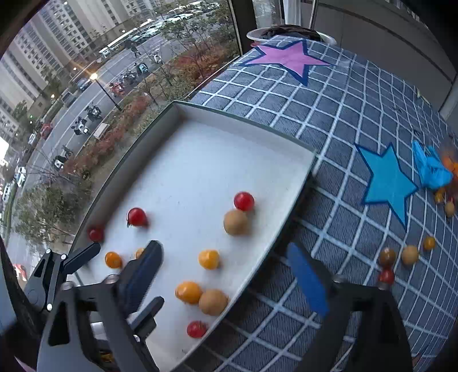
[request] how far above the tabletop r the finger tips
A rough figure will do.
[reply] The tips are 2 inches up.
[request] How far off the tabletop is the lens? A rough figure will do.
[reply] It's 7 inches up.
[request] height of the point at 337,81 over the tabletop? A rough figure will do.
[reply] Its height is 0 inches.
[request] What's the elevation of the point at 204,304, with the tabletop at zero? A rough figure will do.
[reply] It's 1 inch up.
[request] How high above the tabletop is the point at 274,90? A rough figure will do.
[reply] It's 0 inches up.
